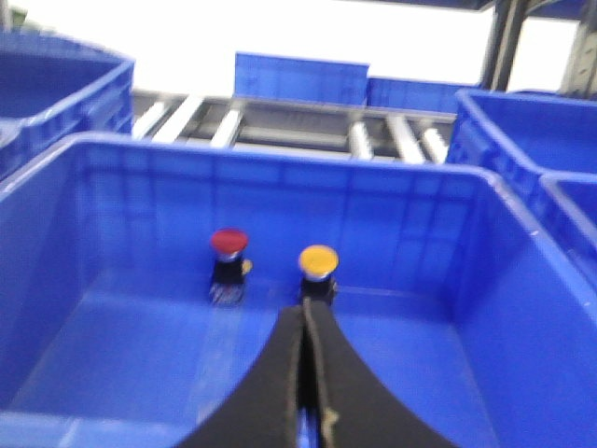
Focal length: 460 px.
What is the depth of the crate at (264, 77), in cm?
126.5
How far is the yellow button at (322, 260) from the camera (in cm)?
43.6
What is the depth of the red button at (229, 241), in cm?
46.0
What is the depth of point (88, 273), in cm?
48.8
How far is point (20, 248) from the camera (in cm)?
36.8
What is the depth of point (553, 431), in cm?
30.1
